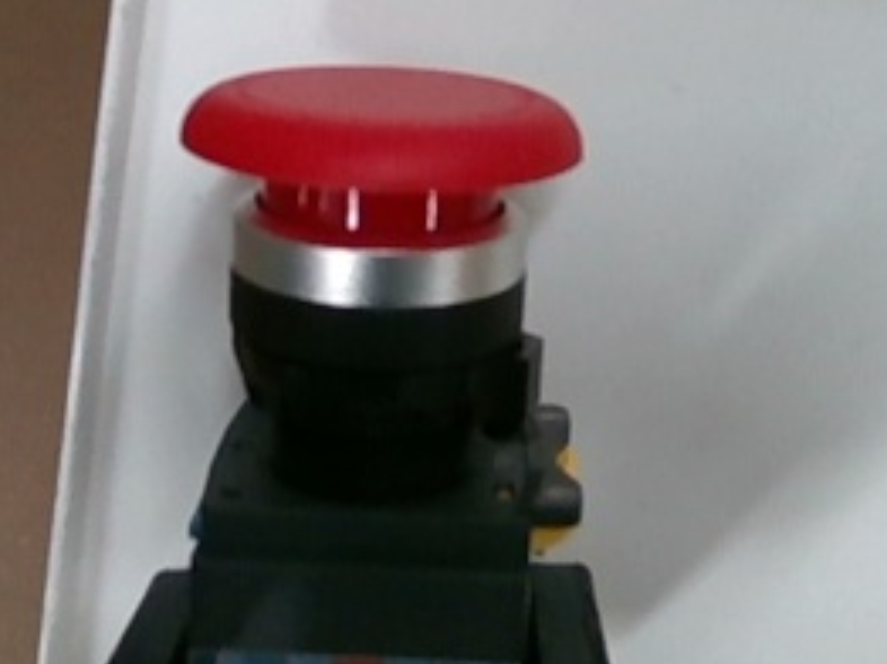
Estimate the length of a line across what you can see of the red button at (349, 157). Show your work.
Physical span: about 3.6 cm
Endpoints: (204, 157), (580, 157)
Apparent span = 580 - 204 = 376 px
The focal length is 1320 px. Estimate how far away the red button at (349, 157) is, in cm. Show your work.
Depth = focal length * physical span / apparent span = 1320 * 3.6 / 376 = 12.6 cm
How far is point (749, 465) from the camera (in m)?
0.169
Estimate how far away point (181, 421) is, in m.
0.158
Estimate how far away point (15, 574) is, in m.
0.335
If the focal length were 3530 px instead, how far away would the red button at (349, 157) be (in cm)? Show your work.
Depth = focal length * physical span / apparent span = 3530 * 3.6 / 376 = 33.8 cm
